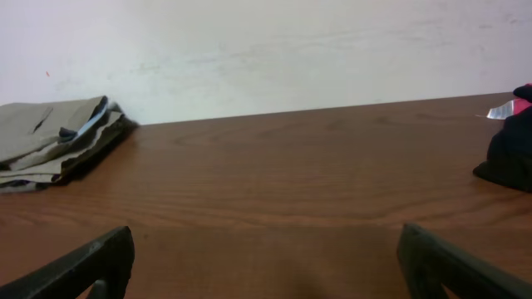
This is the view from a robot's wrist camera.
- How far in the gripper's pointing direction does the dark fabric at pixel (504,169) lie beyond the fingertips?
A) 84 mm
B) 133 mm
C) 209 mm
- C
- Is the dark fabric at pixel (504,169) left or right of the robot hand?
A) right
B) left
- A
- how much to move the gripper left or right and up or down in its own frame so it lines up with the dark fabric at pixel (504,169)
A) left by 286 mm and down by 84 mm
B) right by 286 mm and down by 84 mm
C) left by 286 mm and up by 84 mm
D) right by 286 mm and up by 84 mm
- B
